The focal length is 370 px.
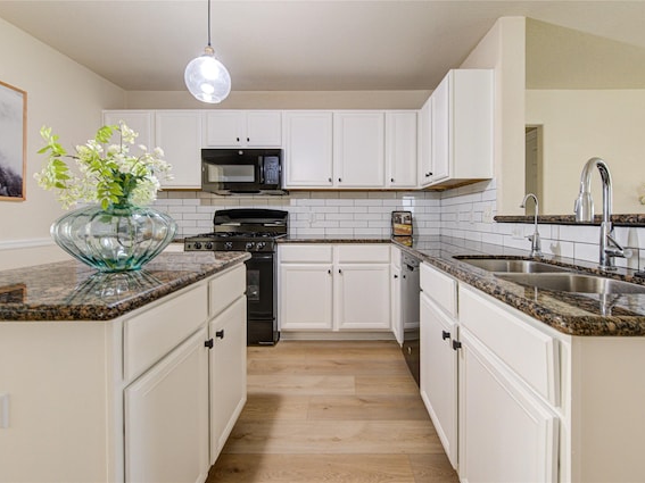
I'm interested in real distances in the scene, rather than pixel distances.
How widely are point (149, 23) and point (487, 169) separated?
2595mm

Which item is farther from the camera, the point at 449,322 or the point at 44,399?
the point at 449,322

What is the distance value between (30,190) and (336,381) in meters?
2.68

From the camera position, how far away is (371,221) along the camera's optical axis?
3901 mm

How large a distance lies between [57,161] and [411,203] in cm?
327

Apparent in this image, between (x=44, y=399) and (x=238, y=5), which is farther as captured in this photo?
(x=238, y=5)

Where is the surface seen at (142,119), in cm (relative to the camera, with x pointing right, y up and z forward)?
(-173, 117, 357)

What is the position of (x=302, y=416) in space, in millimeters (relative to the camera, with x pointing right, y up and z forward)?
(-115, -989, 2094)

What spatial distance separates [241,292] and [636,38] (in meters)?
3.45

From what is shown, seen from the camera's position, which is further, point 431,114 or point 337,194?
point 337,194

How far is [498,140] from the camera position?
2.56 meters

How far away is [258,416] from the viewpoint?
210cm

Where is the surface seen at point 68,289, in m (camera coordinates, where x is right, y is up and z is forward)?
(-0.69, -0.13, 1.01)

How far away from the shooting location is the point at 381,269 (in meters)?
3.35

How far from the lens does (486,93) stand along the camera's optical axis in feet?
8.58

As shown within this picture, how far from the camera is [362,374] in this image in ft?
8.73

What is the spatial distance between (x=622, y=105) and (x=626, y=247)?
357cm

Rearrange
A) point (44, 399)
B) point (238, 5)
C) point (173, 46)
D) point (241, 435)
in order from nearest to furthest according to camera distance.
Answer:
point (44, 399), point (241, 435), point (238, 5), point (173, 46)

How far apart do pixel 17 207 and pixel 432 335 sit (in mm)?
2983

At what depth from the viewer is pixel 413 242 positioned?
9.90 ft

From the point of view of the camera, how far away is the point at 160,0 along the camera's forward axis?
234cm

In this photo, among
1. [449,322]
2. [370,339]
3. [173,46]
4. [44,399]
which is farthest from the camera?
[370,339]

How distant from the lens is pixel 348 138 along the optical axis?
11.6 ft
